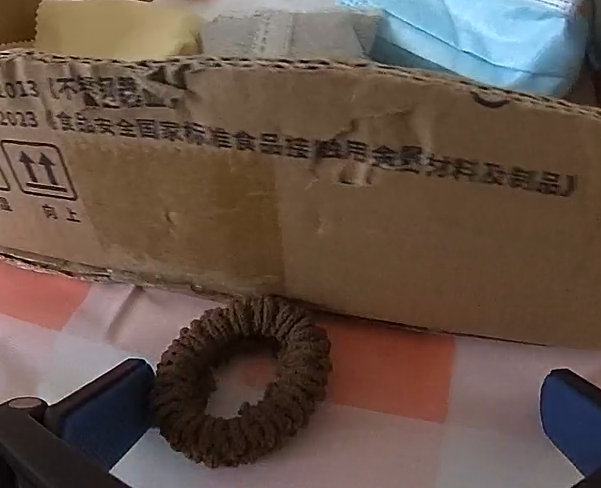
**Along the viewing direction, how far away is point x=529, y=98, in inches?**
4.0 inches

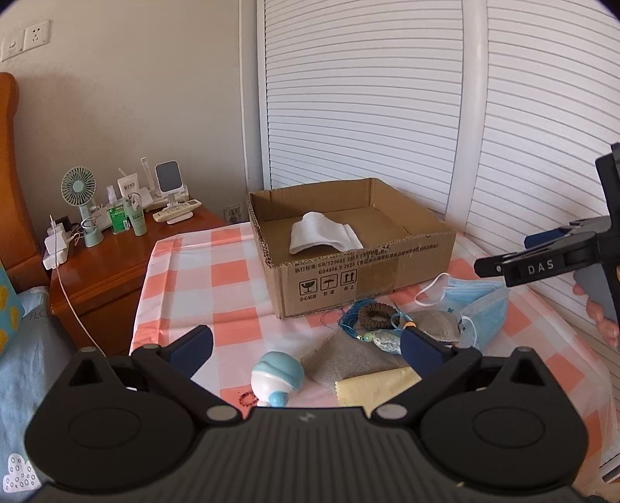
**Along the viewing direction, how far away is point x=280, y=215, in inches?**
20.9 inches

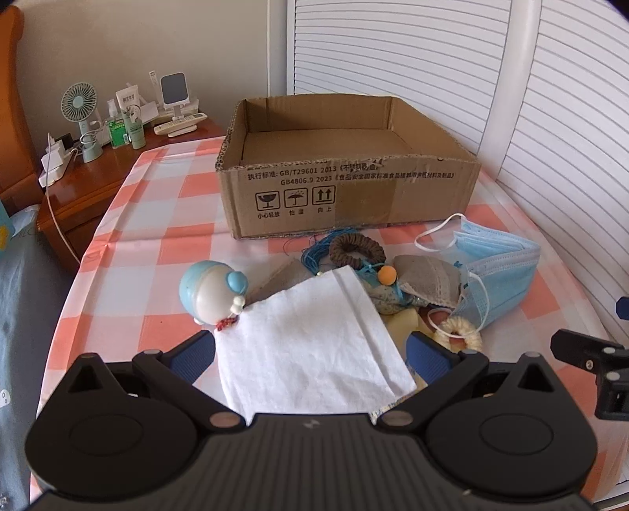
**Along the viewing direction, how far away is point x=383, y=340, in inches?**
6.7 inches

